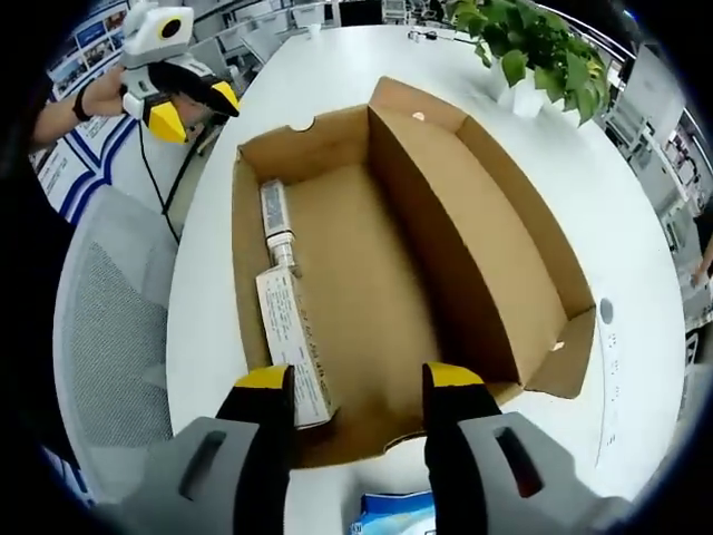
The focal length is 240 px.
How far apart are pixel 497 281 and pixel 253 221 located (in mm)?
212

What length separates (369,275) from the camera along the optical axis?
0.226 meters

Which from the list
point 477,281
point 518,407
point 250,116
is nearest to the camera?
point 477,281

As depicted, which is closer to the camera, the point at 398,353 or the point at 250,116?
the point at 398,353

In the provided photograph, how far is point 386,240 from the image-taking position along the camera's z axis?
0.240m

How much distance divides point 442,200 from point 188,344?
30.1 cm

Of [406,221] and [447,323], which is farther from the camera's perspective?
[406,221]

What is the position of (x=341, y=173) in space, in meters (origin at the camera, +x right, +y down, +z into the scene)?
(-0.020, -0.114, 0.282)

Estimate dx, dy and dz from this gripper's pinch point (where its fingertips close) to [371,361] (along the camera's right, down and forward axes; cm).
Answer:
(0.1, 3.1, 6.5)

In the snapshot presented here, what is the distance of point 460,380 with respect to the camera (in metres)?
0.080

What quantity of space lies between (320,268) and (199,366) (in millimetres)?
181

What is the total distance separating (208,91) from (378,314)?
0.274m

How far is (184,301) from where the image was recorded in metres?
0.235

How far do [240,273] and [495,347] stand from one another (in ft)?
0.591

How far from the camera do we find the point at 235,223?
16.8 cm

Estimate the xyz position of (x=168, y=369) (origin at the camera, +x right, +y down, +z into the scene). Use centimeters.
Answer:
(-23.6, 13.3, 20.1)

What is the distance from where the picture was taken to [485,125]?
0.324 metres

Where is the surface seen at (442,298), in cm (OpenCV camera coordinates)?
(7.4, 3.0, 19.3)

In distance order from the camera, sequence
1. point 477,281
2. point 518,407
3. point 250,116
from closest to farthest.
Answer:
point 477,281, point 518,407, point 250,116

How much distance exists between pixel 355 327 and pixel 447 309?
0.270 feet

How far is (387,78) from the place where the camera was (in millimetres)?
192

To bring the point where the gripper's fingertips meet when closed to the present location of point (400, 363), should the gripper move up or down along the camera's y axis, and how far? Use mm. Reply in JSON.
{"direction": "down", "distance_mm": 33}

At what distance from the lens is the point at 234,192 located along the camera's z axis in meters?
0.179

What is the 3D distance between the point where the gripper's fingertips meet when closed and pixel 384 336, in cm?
7.6

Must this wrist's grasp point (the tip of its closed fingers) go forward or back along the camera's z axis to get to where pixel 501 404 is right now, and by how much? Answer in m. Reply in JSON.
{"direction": "back", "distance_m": 0.030}

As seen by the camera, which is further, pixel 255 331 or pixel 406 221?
pixel 406 221

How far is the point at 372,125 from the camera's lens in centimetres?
22.4
